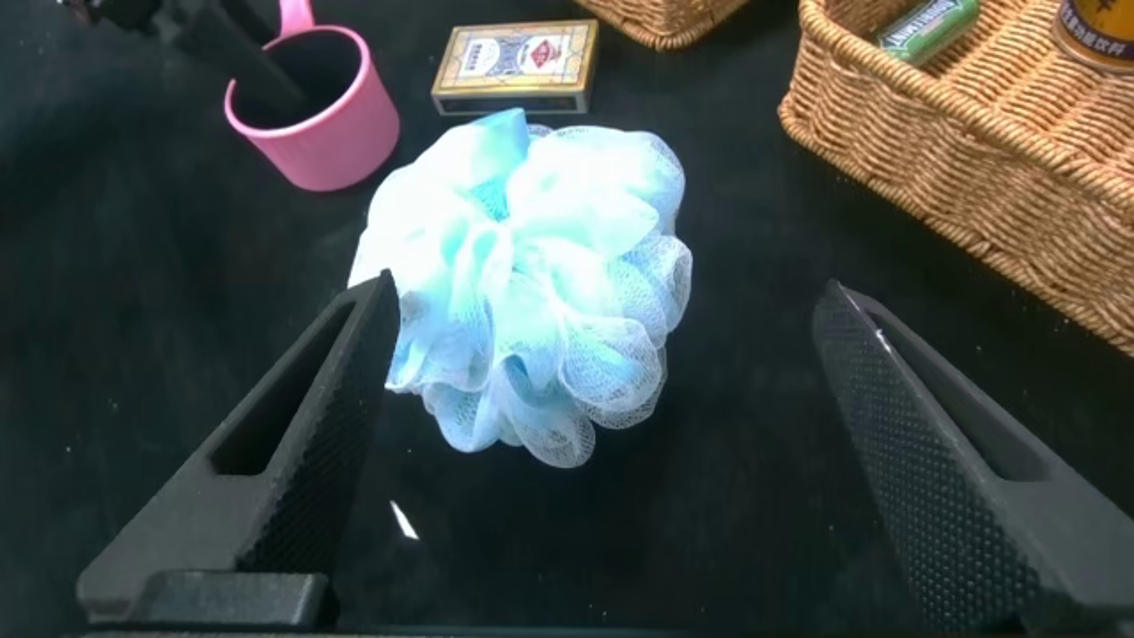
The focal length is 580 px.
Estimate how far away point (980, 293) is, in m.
0.256
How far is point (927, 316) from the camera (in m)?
0.256
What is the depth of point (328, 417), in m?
0.090
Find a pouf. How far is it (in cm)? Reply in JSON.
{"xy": [532, 284], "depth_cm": 18.4}
